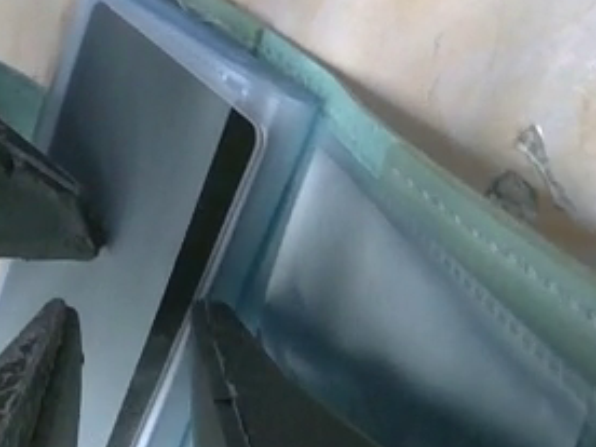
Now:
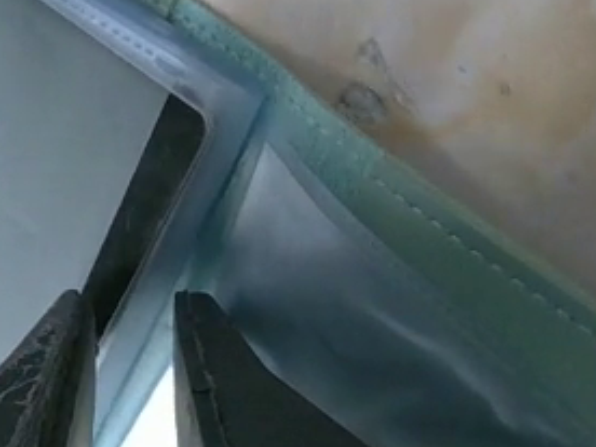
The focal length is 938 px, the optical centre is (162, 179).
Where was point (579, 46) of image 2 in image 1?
out of view
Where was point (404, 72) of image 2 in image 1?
[564, 165]
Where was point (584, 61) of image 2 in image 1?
out of view
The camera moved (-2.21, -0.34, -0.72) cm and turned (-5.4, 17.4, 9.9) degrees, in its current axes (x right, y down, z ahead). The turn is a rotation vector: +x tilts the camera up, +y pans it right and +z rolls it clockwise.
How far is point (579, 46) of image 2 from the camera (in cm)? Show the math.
In image 1: out of view, so can't triangulate
Estimated depth ≈ 11.4 cm
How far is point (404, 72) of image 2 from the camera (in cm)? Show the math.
In image 1: (564, 165)
Lens distortion: small
Without the rotation = (564, 165) rotated by (5.4, -17.4, -9.9) degrees = (245, 40)
Shift in x = 245 - 404 = -159 px
Pixels from centre = 245 - 162 = 83 px
Depth = (focal length · move right - pixels from centre · move ahead) / shift = (938 · (-2.21) - 83 · (-0.72)) / (-159) = (-2072.98 - (-59.76)) / (-159) = -2013.22 / (-159) = 12.7 cm
